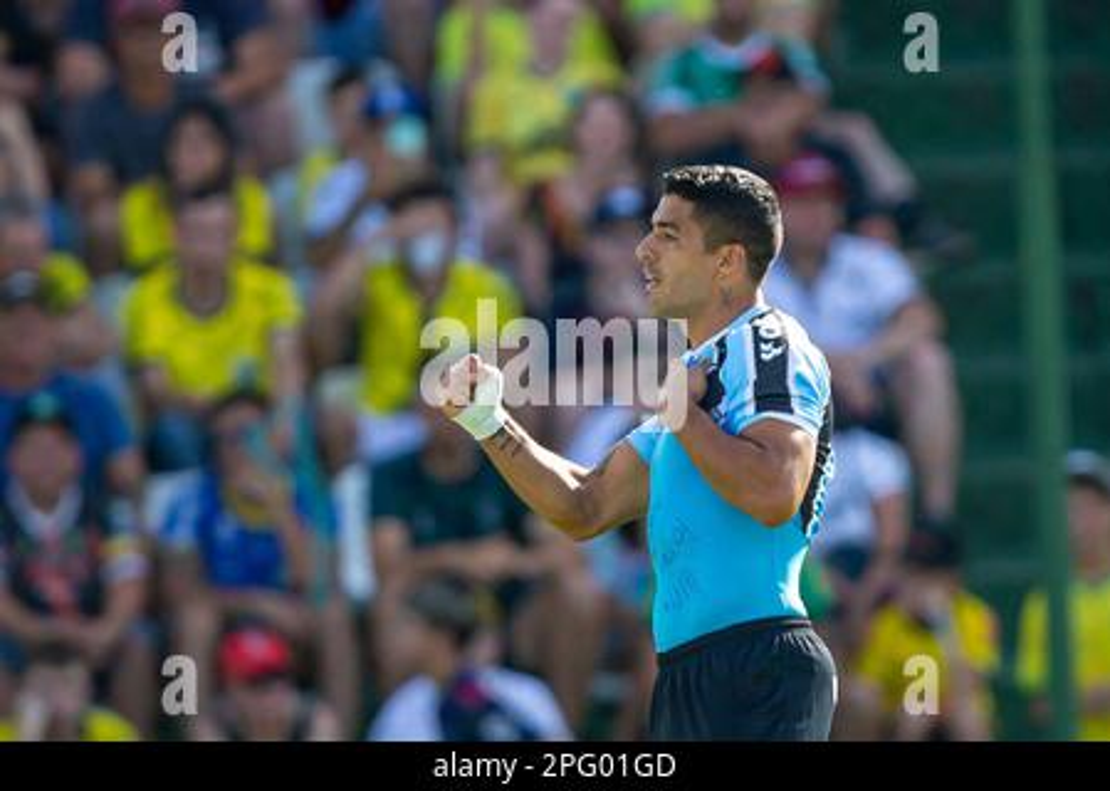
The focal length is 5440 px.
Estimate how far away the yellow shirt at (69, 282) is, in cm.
1952.3
